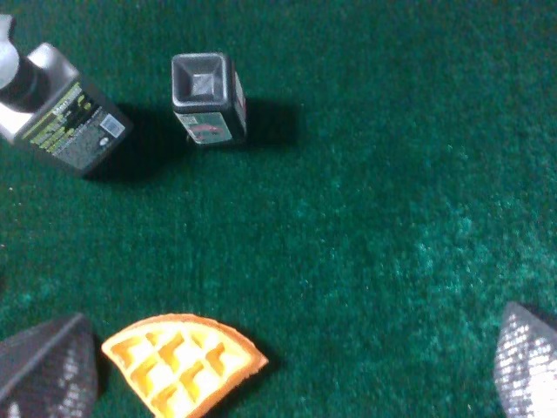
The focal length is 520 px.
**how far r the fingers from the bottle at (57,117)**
That's about 28.8cm.

